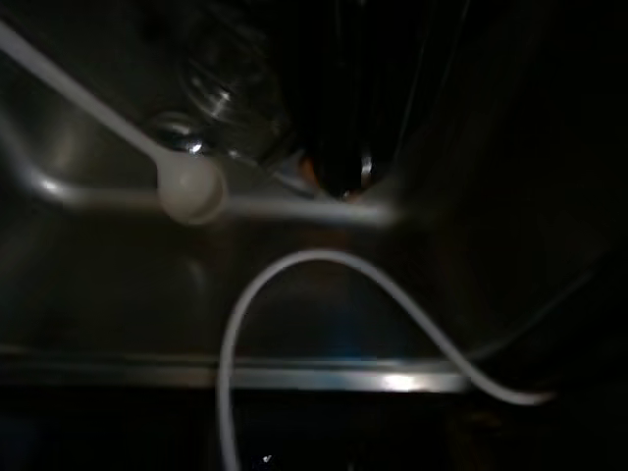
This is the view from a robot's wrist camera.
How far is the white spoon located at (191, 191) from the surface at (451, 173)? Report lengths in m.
I'd say 0.284m.

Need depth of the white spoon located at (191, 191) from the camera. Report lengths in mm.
The camera is 434mm from the white spoon located at (191, 191).

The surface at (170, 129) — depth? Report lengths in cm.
40.7cm or so.

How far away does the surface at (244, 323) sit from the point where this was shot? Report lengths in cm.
Approximately 39.9cm.

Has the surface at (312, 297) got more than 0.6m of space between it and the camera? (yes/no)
no

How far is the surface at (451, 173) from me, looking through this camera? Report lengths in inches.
Close to 16.2in.

